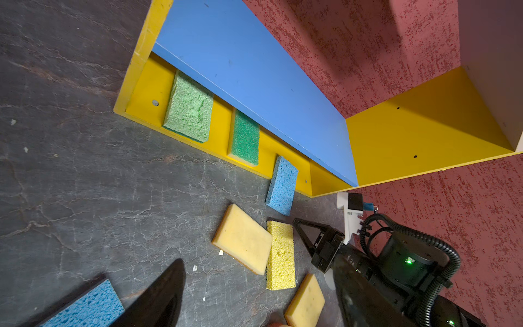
### If your eyes travel down the frame, which of the green sponge at pixel (x=189, y=109) or the yellow sponge at pixel (x=280, y=266) is the final one they meet?
the yellow sponge

### A person faces the camera. To push the yellow sponge at pixel (x=280, y=266) toward the green sponge at pixel (x=189, y=109), which way should they slide it, their right or left?
right

### From the viewpoint of someone facing the lens, which side is the yellow sponge at pixel (x=280, y=266) on when compared to the green sponge at pixel (x=189, y=109), right or left?
left

### If you convert top-origin pixel y to y-up coordinates using y' = height - y, which has the smaller y', the yellow sponge at pixel (x=280, y=266) or the green sponge at pixel (x=189, y=109)?
the yellow sponge

